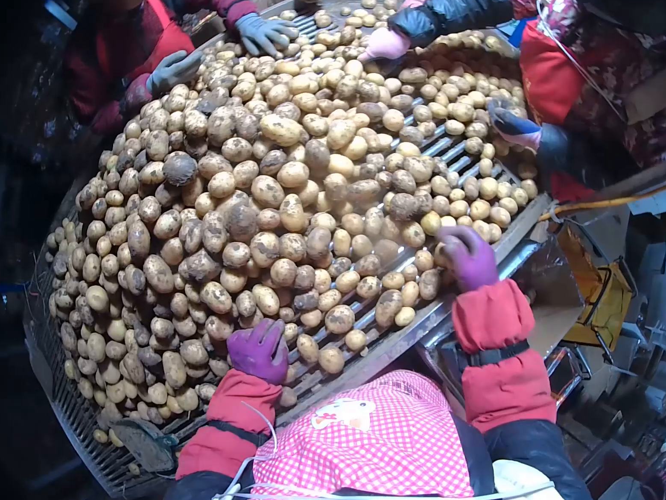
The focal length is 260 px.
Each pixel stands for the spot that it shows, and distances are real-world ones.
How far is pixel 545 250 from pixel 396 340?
0.401m

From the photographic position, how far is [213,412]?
34.1 cm

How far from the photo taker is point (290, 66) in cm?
53.4

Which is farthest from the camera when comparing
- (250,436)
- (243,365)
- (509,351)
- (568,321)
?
(568,321)

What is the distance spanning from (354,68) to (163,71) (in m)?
0.440

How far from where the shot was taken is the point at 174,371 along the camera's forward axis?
0.414 meters

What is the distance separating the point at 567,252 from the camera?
0.589 meters

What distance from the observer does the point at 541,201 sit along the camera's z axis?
44.6cm

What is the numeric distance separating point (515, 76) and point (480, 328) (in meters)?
0.752

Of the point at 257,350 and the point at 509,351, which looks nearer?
the point at 509,351

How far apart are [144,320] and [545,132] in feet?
2.871

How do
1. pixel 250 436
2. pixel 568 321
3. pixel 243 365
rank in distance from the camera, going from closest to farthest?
pixel 250 436
pixel 243 365
pixel 568 321

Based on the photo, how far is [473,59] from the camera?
1.748 ft

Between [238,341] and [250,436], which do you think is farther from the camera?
[238,341]

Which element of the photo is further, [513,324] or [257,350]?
[257,350]

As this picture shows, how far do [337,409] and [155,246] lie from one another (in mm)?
400

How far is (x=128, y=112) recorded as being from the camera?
1.758 feet

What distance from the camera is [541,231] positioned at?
1.431 ft

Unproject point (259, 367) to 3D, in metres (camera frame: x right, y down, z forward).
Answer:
(-0.126, 0.194, 0.398)

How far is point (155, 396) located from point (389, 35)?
36.77 inches

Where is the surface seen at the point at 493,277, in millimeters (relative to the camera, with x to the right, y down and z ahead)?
(223, 38, 317)

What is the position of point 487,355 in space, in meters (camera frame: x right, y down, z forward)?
(0.207, 0.142, 0.291)

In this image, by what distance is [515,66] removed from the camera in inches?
20.35
